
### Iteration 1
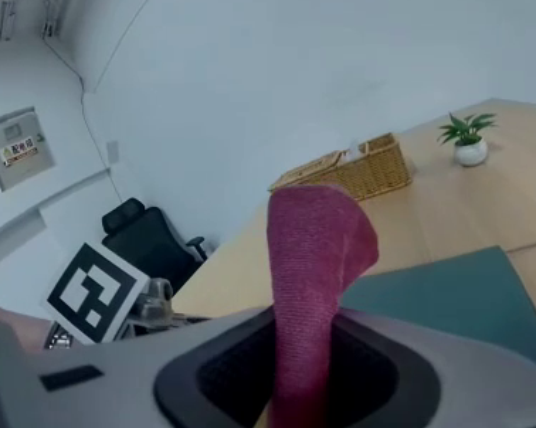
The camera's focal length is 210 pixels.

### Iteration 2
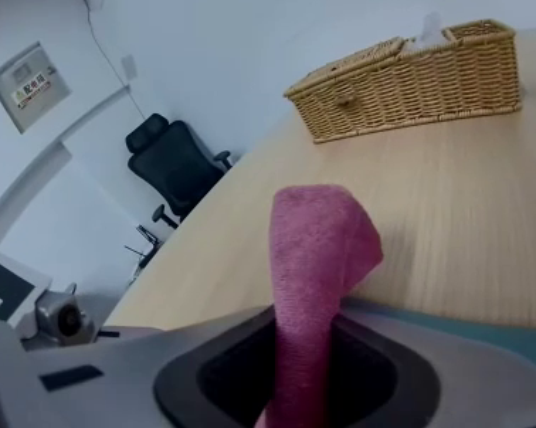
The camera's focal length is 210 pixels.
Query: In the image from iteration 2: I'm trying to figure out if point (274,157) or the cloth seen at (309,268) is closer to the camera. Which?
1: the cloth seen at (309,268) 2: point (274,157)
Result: 1
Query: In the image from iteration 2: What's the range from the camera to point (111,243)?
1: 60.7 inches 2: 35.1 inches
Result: 1
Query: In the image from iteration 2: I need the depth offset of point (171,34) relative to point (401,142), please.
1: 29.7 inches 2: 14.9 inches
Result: 1
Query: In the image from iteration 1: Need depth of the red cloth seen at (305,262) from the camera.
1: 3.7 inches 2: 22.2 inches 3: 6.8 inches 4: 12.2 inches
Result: 1
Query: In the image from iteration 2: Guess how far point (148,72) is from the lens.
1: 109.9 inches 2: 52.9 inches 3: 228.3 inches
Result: 2
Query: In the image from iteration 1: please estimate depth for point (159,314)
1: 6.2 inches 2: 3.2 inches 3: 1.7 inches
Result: 1
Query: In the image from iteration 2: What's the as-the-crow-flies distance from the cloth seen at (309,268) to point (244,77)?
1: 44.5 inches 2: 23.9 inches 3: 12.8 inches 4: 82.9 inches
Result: 1
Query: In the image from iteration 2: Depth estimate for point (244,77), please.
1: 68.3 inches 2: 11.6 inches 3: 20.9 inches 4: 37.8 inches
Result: 4
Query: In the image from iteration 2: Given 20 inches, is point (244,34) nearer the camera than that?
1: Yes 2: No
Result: 2
